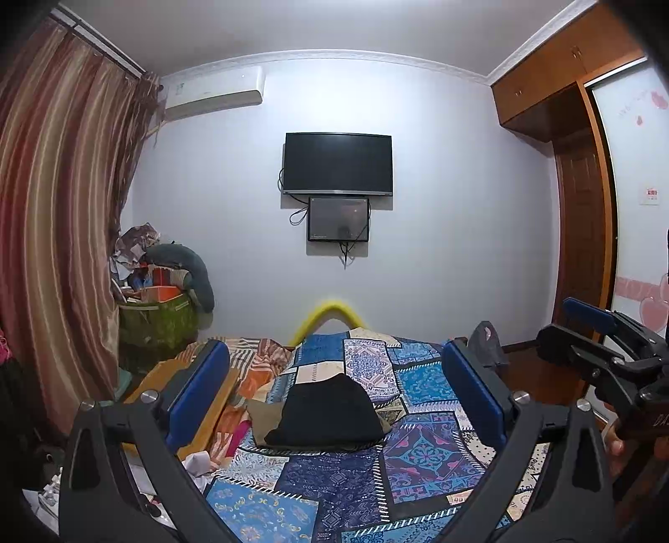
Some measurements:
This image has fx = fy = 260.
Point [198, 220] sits 1.68 meters from the camera.
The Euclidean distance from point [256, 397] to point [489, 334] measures 1.73 meters.
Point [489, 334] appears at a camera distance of 1.69 meters.
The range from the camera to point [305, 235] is 1.73 meters.
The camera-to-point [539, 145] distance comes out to 1.72 meters.
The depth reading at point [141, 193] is 1.62 meters.
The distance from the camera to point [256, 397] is 0.76 meters.
